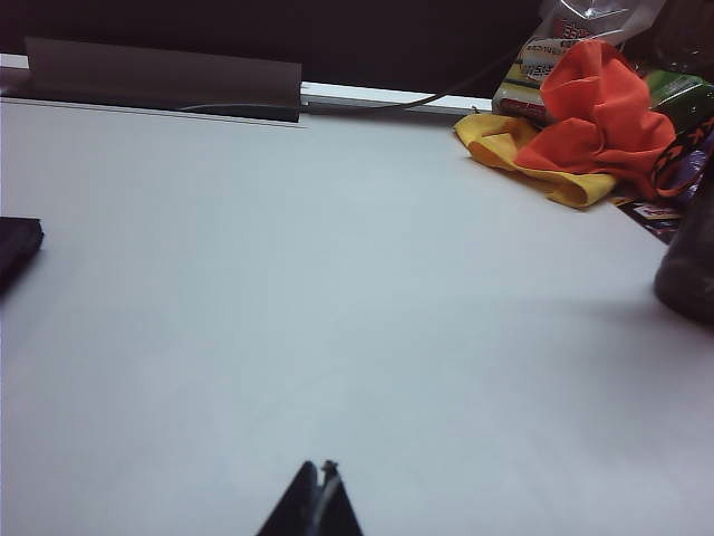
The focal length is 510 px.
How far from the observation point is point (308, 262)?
0.394m

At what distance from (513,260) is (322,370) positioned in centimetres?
21.1

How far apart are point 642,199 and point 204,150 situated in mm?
485

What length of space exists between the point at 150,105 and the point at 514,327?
551mm

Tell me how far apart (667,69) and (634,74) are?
76 millimetres

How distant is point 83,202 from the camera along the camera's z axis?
433mm

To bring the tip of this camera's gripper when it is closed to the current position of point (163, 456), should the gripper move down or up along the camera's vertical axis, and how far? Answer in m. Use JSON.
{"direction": "down", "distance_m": 0.053}

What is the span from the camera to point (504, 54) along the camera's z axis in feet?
2.453

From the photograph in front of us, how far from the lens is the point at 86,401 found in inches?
10.37

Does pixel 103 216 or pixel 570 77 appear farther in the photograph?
pixel 570 77

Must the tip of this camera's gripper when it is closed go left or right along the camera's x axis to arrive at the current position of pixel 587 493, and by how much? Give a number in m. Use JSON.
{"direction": "right", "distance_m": 0.118}

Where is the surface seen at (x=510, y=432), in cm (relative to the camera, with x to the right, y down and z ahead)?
(8.0, 9.0, 27.6)

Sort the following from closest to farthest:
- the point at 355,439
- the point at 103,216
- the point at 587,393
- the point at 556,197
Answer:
the point at 355,439, the point at 587,393, the point at 103,216, the point at 556,197

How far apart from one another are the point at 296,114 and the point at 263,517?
570 millimetres

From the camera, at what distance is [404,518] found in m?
0.229

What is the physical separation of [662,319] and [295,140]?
0.431m

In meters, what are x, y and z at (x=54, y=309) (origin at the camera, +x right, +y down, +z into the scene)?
(-0.193, 0.027, 0.318)

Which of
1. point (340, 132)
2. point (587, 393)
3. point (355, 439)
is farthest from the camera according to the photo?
point (340, 132)

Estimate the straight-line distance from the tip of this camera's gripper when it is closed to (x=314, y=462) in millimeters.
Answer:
163

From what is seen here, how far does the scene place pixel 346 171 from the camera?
21.76 inches

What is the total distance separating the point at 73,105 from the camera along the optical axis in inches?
24.79

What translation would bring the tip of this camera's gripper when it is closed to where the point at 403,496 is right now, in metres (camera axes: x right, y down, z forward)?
(0.027, 0.070, 0.142)

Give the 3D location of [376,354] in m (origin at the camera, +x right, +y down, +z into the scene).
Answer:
(0.008, 0.055, 0.316)

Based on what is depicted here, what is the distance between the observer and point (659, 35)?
621mm

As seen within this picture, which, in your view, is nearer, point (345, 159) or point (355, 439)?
point (355, 439)

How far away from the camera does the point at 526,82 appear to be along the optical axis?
2.139 feet
